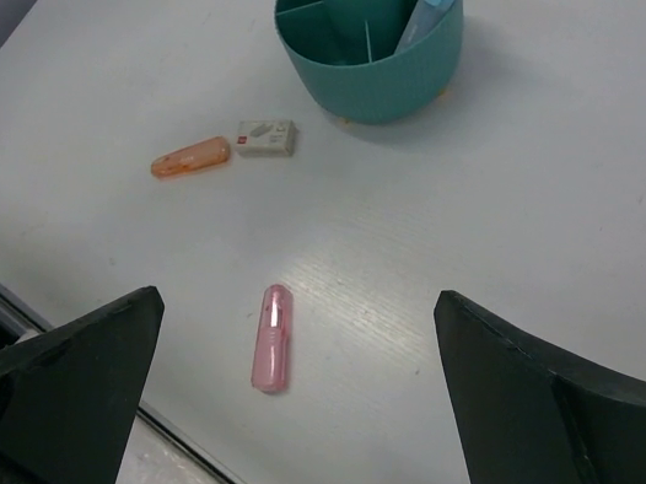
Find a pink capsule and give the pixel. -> (273,337)
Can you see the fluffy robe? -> No.
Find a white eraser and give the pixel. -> (268,135)
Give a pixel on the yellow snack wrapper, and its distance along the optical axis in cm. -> Can't see any yellow snack wrapper.
